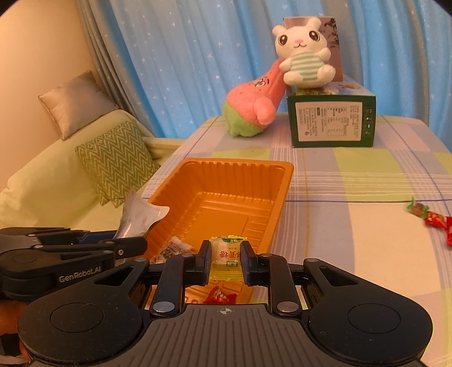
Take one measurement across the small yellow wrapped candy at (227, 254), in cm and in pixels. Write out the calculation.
Actual span ≈ 3.1 cm
Edges: (227, 281), (228, 235)
Span in pixels = sqrt((228 - 227)^2 + (281 - 235)^2) = 46 px
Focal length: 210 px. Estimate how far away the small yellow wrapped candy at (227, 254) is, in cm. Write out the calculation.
Depth = focal length * actual span / span in pixels = 210 * 3.1 / 46 = 14.2 cm
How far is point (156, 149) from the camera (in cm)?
123.8
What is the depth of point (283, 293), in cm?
6.4
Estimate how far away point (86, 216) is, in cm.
108.6
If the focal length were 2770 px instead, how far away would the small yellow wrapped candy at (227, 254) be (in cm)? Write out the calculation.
Depth = focal length * actual span / span in pixels = 2770 * 3.1 / 46 = 186.7 cm
